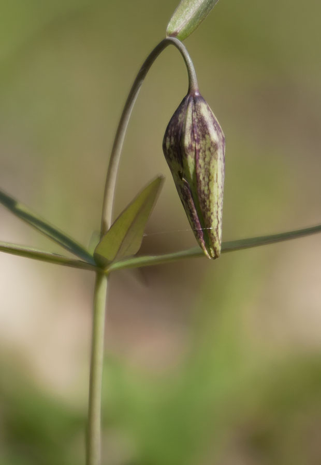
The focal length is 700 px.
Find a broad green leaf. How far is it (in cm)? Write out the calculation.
Location: (128, 227)
Edges: (102, 265), (162, 176)
Size in the image = sqrt((162 - 102)**2 + (265 - 176)**2) = 107 px
Physical size ~ 1.4 cm
Depth = focal length * physical size / size in the image = 700 * 1.4 / 107 = 9.2 cm
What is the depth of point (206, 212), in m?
0.088
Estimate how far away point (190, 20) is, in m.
0.096
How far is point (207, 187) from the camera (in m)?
0.088
